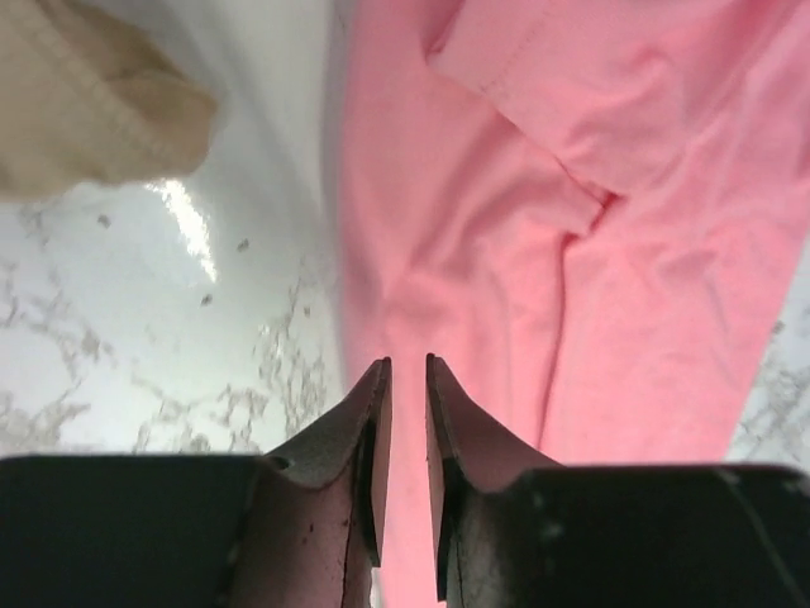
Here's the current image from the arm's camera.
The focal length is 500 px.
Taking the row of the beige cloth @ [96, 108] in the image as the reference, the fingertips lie below it.
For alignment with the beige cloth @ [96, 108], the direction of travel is left.
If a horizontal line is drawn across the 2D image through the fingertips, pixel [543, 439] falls below it.
